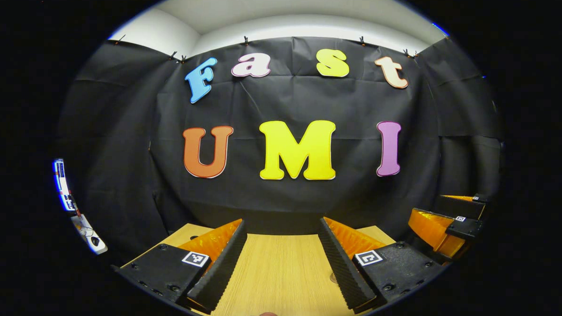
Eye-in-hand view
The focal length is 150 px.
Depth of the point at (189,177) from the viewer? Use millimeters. 382mm
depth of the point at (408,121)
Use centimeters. 32.6cm
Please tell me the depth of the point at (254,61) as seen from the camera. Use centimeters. 37.4cm
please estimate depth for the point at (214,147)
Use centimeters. 38.4cm
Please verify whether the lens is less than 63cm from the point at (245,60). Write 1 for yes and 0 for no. 1
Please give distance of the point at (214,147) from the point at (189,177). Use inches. 5.1in
